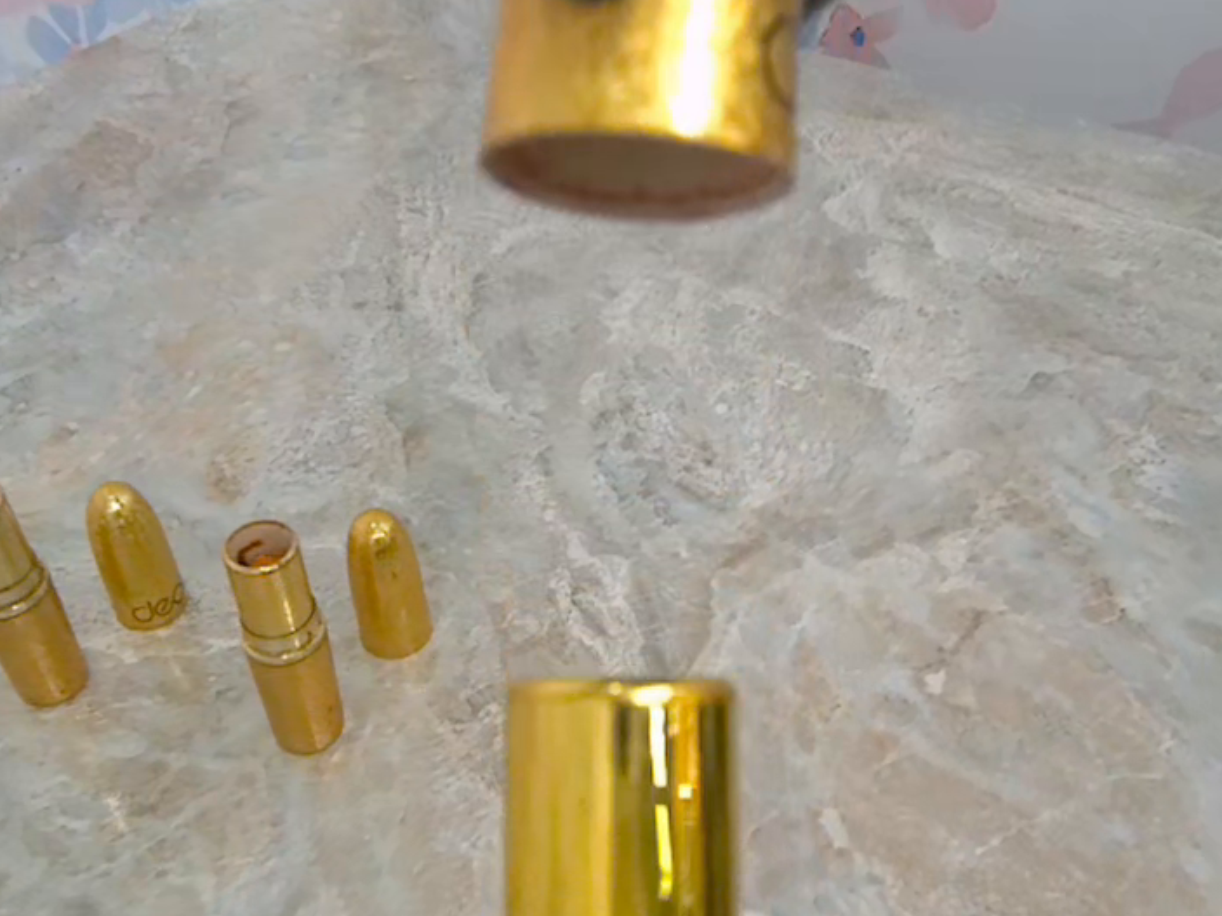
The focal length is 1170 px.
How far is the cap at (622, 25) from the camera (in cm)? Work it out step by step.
Actual span ≈ 1.8 cm
Edges: (500, 21), (799, 32)
Span in pixels = √((799 - 500)² + (32 - 21)²) = 299 px
Depth = focal length × actual span / span in pixels = 1170 × 1.8 / 299 = 7.0 cm
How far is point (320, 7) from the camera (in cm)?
61.7
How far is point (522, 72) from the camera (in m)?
0.068
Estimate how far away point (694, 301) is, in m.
0.438
